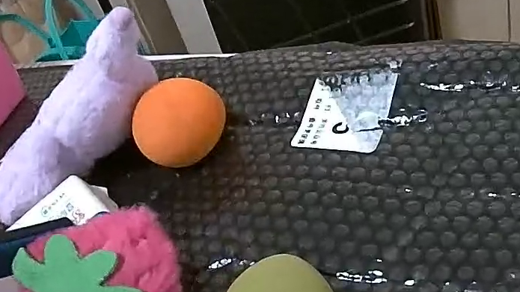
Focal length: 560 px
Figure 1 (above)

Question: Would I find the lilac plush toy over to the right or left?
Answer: Left.

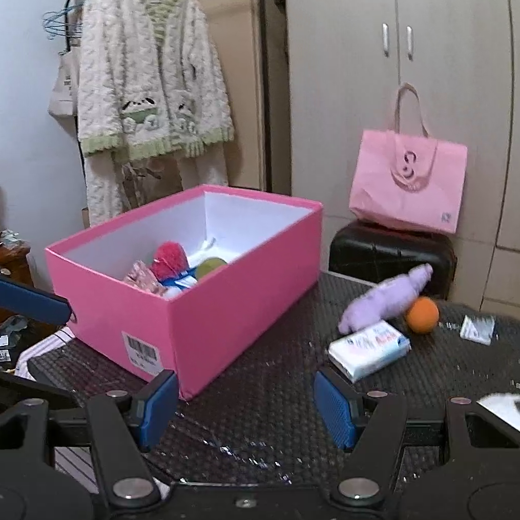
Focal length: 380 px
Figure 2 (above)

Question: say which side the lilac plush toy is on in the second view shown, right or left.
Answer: Right.

